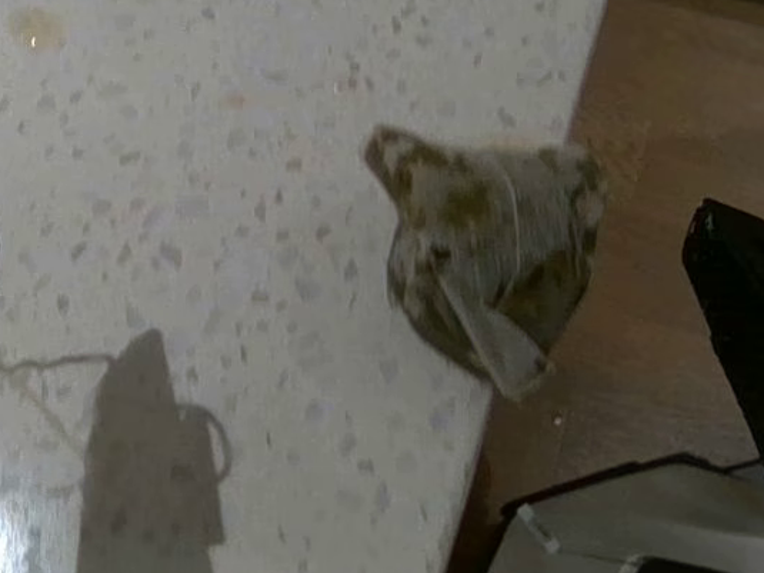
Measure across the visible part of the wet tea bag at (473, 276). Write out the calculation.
Real span ≈ 3.5 cm
Endpoints: (464, 367), (487, 145)
Span in pixels = √((487 − 464)² + (367 − 145)²) = 223 px
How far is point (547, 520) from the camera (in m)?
0.71
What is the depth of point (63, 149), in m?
0.17
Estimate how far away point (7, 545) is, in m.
0.14
